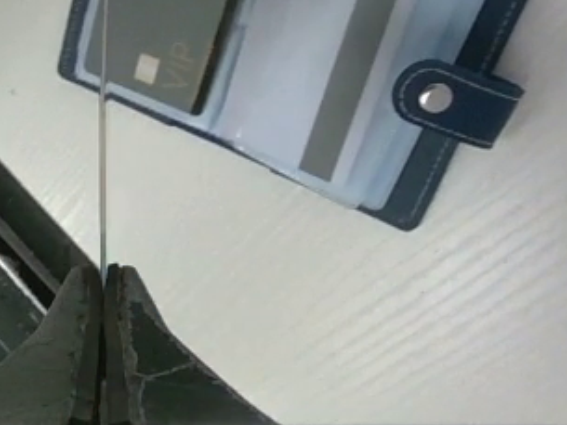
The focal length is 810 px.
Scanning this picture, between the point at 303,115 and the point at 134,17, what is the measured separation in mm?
77

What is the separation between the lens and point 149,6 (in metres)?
0.305

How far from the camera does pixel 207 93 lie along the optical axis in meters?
0.312

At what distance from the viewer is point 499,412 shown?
1.065 feet

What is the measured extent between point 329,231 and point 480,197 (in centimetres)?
5.6

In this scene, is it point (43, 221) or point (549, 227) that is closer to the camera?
point (549, 227)

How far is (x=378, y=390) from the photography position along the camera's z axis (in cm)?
33.8

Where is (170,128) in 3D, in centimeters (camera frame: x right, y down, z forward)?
(-4.7, -3.5, 33.0)

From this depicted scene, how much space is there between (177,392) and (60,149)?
28.3 centimetres

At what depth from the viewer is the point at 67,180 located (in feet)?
1.169

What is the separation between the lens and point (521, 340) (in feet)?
1.027

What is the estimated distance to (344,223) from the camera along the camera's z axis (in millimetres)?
319

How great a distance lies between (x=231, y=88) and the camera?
0.306 metres

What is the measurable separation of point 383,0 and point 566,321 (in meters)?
0.128

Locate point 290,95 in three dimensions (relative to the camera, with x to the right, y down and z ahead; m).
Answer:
(0.001, -0.043, 0.297)

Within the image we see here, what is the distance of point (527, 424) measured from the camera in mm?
325

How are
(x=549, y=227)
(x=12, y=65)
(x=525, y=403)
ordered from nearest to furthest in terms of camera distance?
(x=549, y=227) → (x=525, y=403) → (x=12, y=65)

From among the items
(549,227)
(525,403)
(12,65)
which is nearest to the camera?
(549,227)

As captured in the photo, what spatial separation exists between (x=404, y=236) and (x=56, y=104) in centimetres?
15.7

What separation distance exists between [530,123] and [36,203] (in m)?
0.215

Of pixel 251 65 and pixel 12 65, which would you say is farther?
pixel 12 65

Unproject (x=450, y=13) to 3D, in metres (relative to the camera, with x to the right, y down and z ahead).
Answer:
(0.052, -0.064, 0.272)

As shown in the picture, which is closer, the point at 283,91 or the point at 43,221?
the point at 283,91
